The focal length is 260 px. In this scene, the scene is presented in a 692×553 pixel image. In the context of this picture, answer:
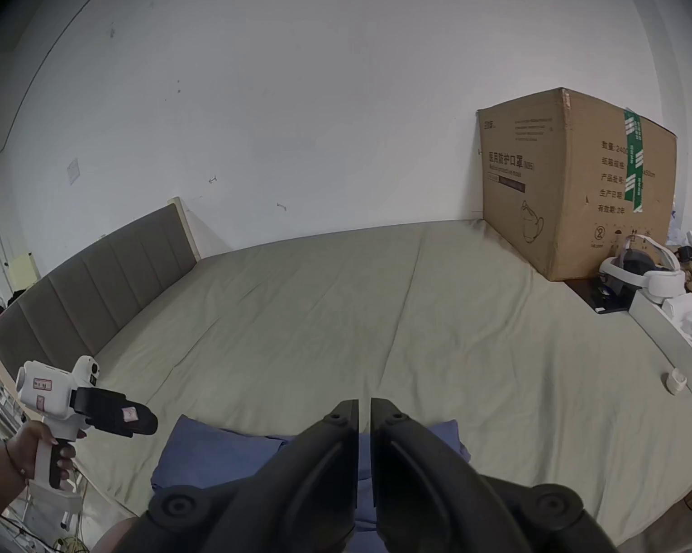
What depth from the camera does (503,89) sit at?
2.564 feet

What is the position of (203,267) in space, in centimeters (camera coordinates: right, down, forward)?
(-71.2, -5.3, 116.5)

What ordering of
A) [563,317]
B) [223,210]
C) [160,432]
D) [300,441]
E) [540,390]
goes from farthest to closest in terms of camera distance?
[223,210], [563,317], [160,432], [540,390], [300,441]

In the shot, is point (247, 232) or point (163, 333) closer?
point (163, 333)

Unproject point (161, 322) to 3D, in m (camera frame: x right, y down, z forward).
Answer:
(-0.633, 0.144, 0.728)

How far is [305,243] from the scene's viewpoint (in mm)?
1117

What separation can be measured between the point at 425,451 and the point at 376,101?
116.1cm

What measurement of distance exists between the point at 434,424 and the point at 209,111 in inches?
57.15

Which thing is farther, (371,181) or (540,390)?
(371,181)

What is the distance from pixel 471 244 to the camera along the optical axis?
0.808 metres

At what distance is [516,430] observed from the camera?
252 mm

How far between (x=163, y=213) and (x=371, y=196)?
104.1cm

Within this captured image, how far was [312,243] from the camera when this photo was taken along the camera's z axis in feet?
3.592

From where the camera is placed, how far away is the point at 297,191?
1.138 metres

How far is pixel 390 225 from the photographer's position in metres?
1.167

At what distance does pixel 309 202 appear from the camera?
115.5 centimetres

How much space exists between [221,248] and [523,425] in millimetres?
1462

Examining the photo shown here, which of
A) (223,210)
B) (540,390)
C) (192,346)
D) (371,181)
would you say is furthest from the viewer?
(223,210)

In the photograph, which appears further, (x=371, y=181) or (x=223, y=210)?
(x=223, y=210)

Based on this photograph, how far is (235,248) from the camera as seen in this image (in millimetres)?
1311

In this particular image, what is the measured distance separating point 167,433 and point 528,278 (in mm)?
891

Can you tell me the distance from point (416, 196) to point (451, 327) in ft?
2.535

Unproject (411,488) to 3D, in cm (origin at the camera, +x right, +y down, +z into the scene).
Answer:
(1.9, 6.4, 5.8)
